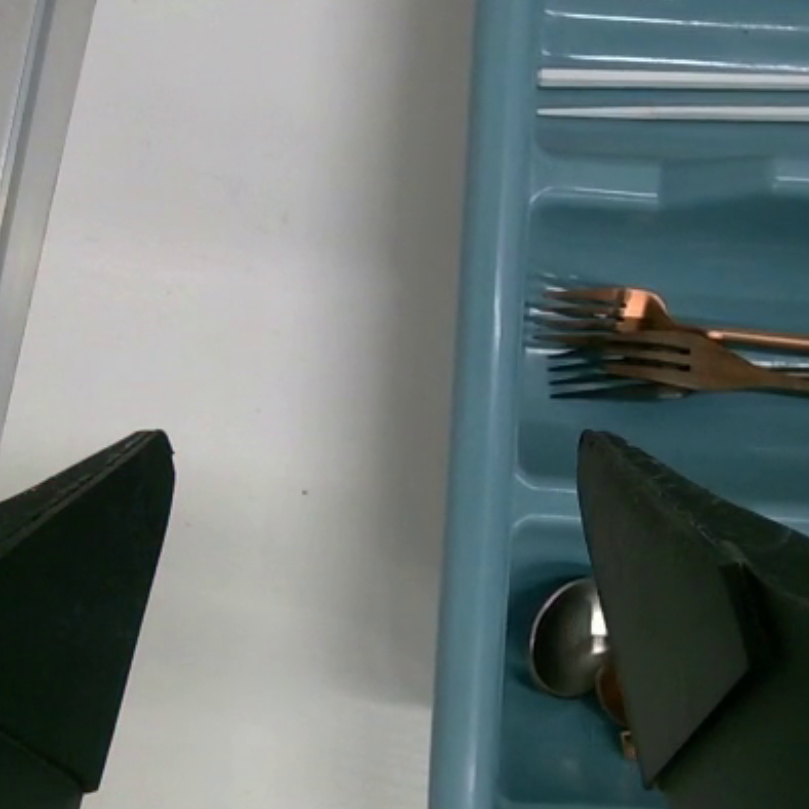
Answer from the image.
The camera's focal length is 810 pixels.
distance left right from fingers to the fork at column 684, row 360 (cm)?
Right 12.2 cm
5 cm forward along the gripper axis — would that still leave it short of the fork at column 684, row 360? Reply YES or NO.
YES
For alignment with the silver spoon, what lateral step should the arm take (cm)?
Right 7.3 cm
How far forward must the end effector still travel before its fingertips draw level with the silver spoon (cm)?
About 2.9 cm
